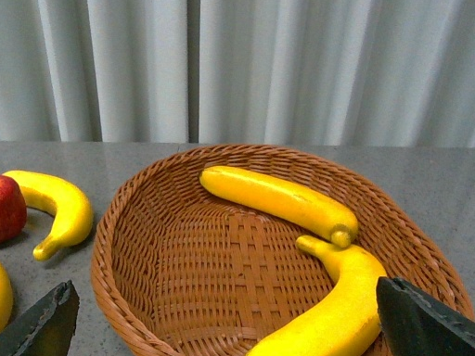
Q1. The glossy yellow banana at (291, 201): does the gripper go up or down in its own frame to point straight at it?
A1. down

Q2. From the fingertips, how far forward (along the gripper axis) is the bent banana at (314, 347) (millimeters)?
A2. 71 mm

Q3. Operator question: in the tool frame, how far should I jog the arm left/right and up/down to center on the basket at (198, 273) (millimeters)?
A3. right: 3 mm, down: 143 mm

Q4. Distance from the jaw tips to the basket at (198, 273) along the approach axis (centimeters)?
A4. 17.7 cm

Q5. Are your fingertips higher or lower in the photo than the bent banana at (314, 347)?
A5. higher

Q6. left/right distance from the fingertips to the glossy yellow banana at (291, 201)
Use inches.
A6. right: 3.8 in

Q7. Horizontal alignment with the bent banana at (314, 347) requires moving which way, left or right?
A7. right

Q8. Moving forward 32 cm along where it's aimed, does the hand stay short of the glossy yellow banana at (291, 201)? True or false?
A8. false

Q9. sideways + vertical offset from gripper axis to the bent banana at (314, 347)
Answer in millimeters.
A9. right: 67 mm, down: 110 mm

